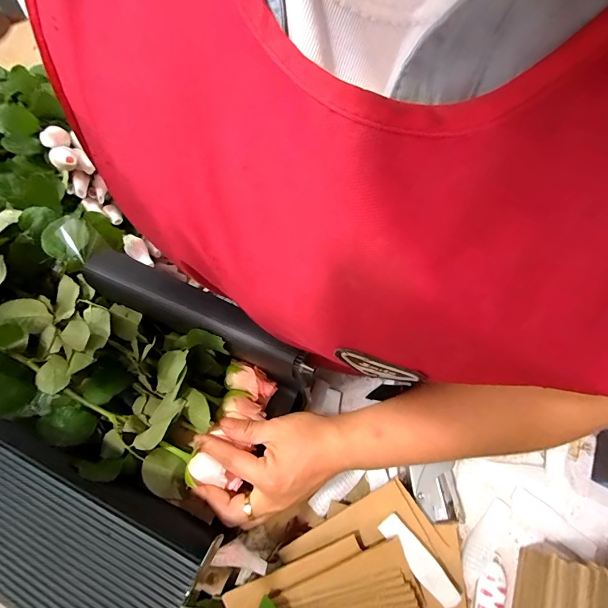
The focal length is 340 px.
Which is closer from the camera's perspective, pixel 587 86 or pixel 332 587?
pixel 587 86

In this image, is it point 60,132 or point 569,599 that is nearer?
point 569,599

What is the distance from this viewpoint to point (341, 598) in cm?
31.9

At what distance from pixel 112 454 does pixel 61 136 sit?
494mm

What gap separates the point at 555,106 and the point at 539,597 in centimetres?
42.2

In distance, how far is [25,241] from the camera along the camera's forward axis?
0.403 metres

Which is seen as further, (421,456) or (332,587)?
(332,587)

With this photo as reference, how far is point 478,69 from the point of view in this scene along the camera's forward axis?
0.342ft

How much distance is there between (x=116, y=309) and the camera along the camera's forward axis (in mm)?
343

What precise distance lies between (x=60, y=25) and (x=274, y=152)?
11.0 cm

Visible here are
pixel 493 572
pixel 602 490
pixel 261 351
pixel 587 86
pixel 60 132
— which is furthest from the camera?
pixel 60 132

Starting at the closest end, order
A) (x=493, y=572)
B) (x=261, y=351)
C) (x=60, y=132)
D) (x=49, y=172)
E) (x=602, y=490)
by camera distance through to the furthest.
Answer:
(x=261, y=351) → (x=493, y=572) → (x=602, y=490) → (x=60, y=132) → (x=49, y=172)

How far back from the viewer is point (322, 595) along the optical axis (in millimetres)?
321

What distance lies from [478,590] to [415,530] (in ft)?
0.311

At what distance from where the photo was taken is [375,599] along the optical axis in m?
0.317

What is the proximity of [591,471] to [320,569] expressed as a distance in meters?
0.329

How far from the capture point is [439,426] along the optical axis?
0.264 m

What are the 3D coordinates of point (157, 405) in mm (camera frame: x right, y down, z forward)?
(-139, 97, 327)

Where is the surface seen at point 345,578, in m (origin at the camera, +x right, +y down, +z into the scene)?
(0.039, 0.258, 0.325)

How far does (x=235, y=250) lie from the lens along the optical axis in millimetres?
156

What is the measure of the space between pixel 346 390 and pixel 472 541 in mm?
203

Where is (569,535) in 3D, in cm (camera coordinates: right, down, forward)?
(28.7, 25.0, 37.2)

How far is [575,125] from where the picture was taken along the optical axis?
9.8 cm
